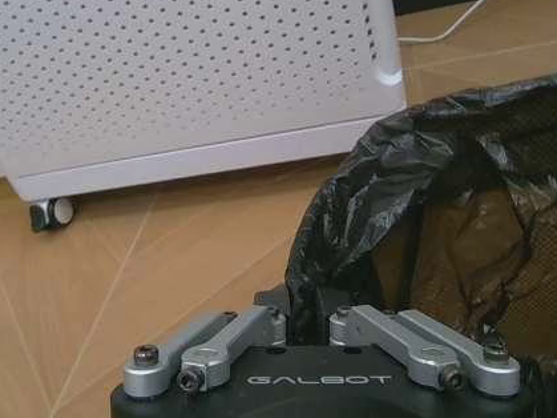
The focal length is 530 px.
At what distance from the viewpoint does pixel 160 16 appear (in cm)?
54.4

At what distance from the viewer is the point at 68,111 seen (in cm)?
63.9

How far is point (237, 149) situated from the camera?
0.651 m

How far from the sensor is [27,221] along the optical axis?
0.837m

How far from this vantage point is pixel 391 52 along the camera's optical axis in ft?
1.847

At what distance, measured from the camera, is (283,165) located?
76.0 centimetres

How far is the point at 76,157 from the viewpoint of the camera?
689mm

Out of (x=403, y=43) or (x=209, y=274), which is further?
(x=403, y=43)

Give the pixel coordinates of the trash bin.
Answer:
[541,213]

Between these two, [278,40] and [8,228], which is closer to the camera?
[278,40]

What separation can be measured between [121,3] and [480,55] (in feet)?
1.914

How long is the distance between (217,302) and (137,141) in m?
0.228

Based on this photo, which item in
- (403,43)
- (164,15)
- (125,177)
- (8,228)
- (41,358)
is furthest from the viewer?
(403,43)

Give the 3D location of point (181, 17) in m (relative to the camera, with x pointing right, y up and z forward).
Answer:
(-0.103, 0.202, 0.541)

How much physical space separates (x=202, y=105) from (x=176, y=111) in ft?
0.113

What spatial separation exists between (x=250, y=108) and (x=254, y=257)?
7.03 inches

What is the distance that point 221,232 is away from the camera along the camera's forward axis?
0.689 meters

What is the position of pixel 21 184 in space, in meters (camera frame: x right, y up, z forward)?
(-0.364, 0.035, 0.734)
